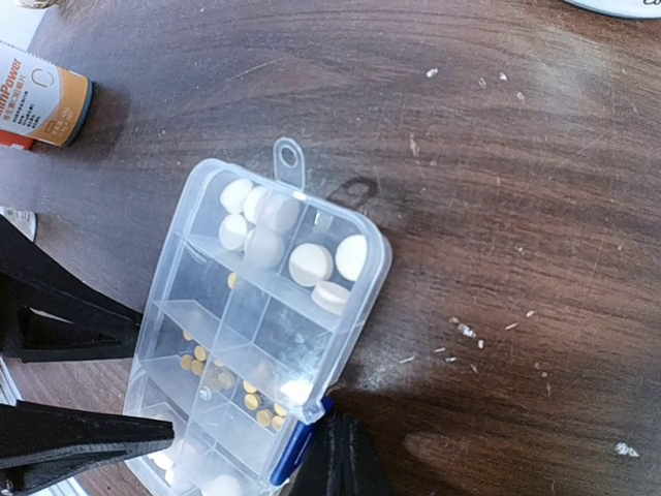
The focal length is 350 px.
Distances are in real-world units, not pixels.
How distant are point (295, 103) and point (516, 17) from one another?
3.17 inches

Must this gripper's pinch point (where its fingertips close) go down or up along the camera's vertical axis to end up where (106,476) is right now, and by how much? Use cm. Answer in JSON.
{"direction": "down", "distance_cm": 8.6}

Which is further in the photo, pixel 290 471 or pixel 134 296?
pixel 134 296

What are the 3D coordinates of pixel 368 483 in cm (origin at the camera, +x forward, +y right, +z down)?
(6.1, 0.7, 4.9)

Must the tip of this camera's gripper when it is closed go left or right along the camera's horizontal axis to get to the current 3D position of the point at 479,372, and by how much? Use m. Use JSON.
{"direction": "right", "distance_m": 0.036}

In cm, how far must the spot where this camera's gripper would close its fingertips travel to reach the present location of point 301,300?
4.1

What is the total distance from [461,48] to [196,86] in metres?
0.111

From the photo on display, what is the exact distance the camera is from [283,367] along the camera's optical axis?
102mm

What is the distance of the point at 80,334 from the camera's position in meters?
0.110

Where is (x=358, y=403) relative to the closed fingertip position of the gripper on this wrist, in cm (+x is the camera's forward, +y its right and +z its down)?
(0.3, 0.5, -0.9)

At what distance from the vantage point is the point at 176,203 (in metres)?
0.133

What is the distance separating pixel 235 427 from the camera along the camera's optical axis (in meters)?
0.102

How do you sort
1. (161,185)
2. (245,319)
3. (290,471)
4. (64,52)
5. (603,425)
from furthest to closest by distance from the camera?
(64,52), (161,185), (245,319), (290,471), (603,425)

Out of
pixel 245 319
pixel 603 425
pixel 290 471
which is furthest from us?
pixel 245 319

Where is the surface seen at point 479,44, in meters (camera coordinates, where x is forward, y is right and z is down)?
(0.089, 0.044, -0.062)

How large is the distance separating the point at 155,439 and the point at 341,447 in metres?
0.057

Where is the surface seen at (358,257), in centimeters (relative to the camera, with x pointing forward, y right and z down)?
(9.3, 0.6, 0.3)

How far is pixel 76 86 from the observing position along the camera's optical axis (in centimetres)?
17.1

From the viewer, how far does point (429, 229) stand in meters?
0.092

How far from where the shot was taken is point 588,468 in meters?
0.065

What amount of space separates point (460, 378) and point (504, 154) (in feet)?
0.201

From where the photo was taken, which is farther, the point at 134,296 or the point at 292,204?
the point at 134,296

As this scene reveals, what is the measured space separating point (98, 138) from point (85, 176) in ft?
0.079

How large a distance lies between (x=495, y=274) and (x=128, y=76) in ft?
0.697

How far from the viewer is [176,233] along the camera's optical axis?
0.366ft

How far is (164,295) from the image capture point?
11.2 centimetres

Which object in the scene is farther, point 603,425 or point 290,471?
point 290,471
